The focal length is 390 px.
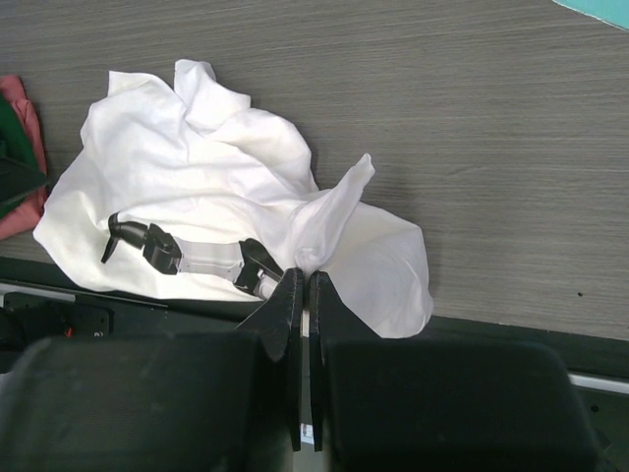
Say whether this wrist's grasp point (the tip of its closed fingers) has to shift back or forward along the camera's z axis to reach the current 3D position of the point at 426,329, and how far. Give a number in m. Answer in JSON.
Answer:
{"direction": "forward", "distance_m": 0.247}

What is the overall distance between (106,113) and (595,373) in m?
0.604

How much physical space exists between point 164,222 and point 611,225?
0.459 meters

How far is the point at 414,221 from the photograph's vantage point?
397mm

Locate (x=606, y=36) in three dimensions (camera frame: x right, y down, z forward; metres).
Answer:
(0.261, -0.178, 0.342)

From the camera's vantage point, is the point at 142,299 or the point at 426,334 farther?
the point at 142,299

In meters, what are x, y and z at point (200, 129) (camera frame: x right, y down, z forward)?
(-0.133, -0.122, 0.442)

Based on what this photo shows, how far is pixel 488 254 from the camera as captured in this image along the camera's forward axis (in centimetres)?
37.7

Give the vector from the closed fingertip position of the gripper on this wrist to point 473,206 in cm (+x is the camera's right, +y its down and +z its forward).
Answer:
(15.8, -4.6, 23.0)

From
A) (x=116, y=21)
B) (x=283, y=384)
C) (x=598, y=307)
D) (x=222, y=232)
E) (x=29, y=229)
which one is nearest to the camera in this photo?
(x=283, y=384)

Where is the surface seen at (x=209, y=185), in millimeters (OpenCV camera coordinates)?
(-117, -55, 423)

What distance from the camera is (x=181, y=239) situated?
459 millimetres

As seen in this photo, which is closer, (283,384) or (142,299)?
(283,384)

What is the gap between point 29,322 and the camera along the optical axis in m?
0.486

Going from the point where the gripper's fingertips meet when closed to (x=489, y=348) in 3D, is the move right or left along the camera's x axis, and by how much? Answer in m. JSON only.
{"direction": "right", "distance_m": 0.019}

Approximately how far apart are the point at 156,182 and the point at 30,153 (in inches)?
8.03

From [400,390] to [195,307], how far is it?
48.4 cm

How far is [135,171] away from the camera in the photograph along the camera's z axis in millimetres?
475

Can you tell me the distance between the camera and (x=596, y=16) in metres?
0.344

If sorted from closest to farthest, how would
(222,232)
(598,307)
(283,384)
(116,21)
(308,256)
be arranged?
(283,384) < (308,256) < (598,307) < (222,232) < (116,21)

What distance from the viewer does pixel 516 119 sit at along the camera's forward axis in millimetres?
366

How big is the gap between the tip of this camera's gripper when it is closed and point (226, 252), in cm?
31.9

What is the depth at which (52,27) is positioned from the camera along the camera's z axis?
53.3 cm

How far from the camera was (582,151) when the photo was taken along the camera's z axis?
1.150ft

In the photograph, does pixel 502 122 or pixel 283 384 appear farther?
pixel 502 122

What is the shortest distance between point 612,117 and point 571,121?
3.2cm

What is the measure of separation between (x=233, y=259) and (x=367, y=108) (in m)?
0.225
